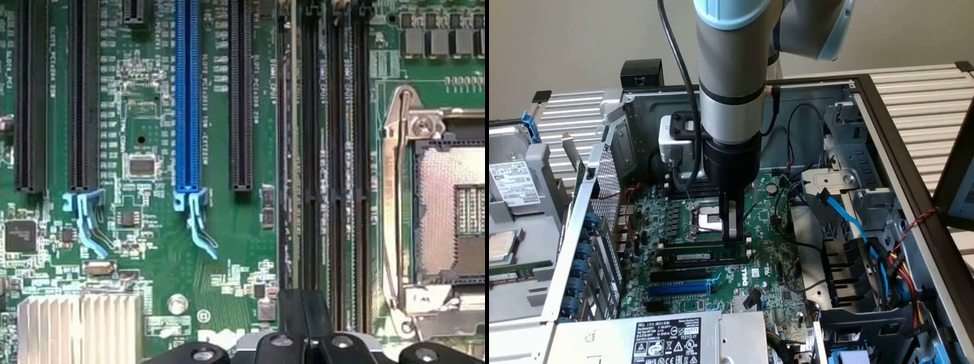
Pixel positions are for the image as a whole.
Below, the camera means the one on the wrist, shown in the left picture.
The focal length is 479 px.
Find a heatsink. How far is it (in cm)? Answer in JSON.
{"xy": [77, 346], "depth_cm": 18.2}
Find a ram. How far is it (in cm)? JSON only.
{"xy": [289, 135], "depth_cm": 19.3}
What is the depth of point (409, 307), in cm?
19.1
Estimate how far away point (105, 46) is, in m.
0.192
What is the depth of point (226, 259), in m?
0.192
